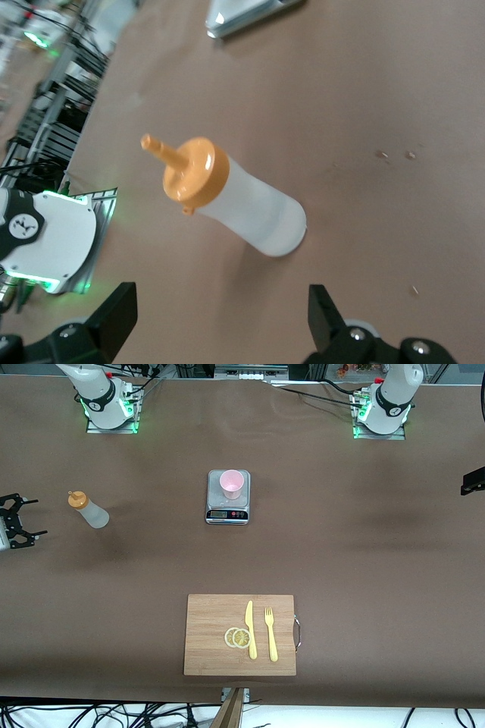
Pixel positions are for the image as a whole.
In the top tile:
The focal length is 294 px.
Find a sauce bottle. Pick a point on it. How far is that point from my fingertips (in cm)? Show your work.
Where the fingertips would meet: pixel (224, 289), depth ≈ 16.4 cm
Sauce bottle: pixel (244, 203), depth ≈ 22.9 cm
Ahead = object depth - fingertip depth = 22.9 - 16.4 = 6.5 cm
Right of the fingertips ≈ 1.1 cm
Down from the fingertips ≈ -4.4 cm
Straight-line distance = √(ahead² + right² + down²) = √(6.5² + 1.1² + (-4.4)²) = 7.9 cm
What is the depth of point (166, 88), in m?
0.623
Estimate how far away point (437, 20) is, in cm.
33.4
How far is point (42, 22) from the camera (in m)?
1.411
